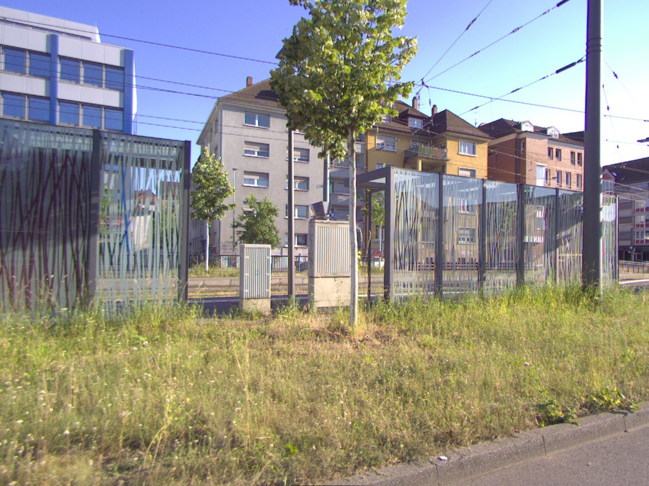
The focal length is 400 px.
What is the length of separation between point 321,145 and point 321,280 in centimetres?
231

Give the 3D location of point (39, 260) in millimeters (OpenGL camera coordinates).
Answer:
(-3848, -224, -5463)

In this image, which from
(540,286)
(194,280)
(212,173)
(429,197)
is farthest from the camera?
(212,173)

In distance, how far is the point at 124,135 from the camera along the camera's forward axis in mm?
5732

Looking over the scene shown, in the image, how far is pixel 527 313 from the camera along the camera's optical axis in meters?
7.19

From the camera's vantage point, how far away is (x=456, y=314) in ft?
22.2

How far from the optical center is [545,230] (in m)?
9.69

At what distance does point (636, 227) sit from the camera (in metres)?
78.5

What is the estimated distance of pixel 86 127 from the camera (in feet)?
18.1

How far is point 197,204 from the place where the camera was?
789 inches

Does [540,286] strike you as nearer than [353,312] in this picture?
No

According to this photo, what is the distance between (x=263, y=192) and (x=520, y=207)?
90.7 feet

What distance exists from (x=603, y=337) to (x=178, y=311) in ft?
20.4

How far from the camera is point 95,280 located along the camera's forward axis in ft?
18.1

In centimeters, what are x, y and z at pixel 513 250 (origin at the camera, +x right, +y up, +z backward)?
(430, -16, -901)

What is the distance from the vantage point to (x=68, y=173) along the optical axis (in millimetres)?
5582

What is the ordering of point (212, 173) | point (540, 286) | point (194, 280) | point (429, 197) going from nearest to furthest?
1. point (429, 197)
2. point (540, 286)
3. point (194, 280)
4. point (212, 173)

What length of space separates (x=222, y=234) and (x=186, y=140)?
104ft

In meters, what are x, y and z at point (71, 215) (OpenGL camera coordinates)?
(-3.52, 0.37, -5.61)

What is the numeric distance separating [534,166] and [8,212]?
58.9 m

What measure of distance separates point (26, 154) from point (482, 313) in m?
7.10

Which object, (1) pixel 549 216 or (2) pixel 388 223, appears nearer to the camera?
(2) pixel 388 223

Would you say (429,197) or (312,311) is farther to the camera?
(429,197)
